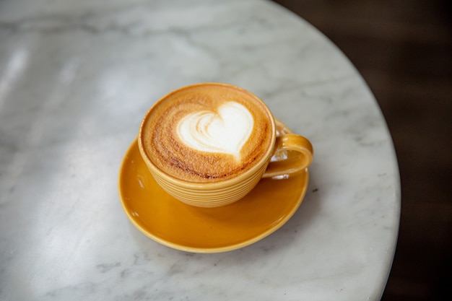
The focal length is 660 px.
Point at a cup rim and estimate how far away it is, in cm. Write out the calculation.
Location: (207, 184)
Opposite edges: (139, 149), (275, 141)
Size in the image = √((275 − 139)² + (149 − 141)²) = 136 px
Actual size ≈ 9.8 cm
Depth = focal length × actual size / size in the image = 660 × 9.8 / 136 = 47.6 cm
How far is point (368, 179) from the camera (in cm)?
54.9
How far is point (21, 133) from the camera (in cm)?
59.7
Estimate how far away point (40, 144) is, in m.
0.59
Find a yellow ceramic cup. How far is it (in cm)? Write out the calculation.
Location: (242, 184)
Opposite edges: (157, 181), (313, 151)
Size in the image = √((313 − 157)² + (181 − 151)²) = 159 px
Actual size ≈ 11.9 cm
Depth = focal length × actual size / size in the image = 660 × 11.9 / 159 = 49.4 cm
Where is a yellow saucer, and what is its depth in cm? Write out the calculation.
Location: (205, 220)
Opposite edges: (121, 203), (290, 216)
Size in the image = √((290 − 121)² + (216 − 203)²) = 169 px
Actual size ≈ 13.2 cm
Depth = focal length × actual size / size in the image = 660 × 13.2 / 169 = 51.6 cm
